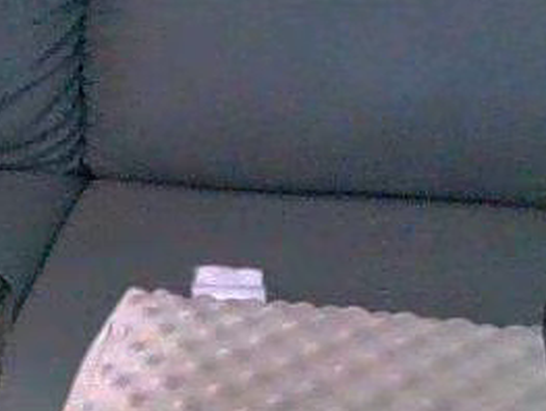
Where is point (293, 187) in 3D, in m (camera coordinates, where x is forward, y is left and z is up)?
(0.694, -0.016, 0.013)

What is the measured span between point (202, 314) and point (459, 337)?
0.14m

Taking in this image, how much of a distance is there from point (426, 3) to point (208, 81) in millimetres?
181

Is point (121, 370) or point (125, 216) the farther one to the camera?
point (125, 216)

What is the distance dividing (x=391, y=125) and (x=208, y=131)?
14.7 cm

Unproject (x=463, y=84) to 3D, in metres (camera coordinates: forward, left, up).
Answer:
(0.668, -0.147, 0.093)

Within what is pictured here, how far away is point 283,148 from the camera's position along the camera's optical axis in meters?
0.69

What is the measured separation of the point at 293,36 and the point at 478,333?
32.5 cm

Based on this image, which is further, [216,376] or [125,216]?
[125,216]

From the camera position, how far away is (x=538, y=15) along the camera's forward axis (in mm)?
665

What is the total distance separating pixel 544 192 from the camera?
682 millimetres

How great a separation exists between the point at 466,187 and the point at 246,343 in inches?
12.37

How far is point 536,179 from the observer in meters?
0.68

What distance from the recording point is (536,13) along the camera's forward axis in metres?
0.67

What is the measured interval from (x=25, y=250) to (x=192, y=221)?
0.426 feet

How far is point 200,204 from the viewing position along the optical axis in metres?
0.69

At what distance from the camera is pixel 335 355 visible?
16.60 inches

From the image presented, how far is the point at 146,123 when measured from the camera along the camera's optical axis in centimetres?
70.7

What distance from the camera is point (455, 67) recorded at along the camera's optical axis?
2.189ft

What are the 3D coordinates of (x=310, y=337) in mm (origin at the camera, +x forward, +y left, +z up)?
(436, -19, -69)
